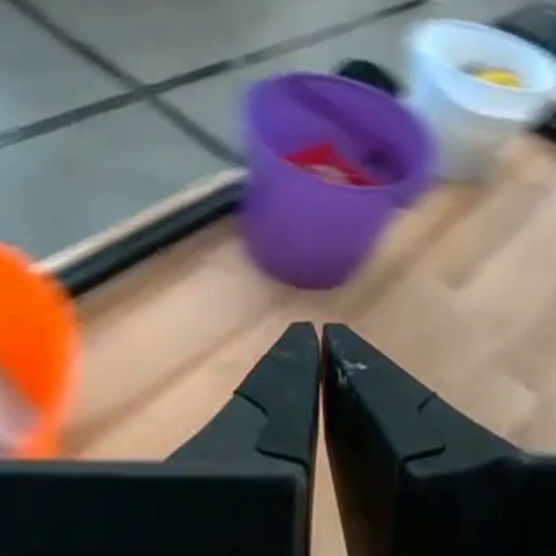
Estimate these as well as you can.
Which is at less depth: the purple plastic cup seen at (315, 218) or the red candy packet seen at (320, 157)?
purple plastic cup
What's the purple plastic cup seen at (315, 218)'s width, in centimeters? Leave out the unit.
12.1
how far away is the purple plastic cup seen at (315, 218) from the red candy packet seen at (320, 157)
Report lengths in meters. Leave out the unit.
0.124
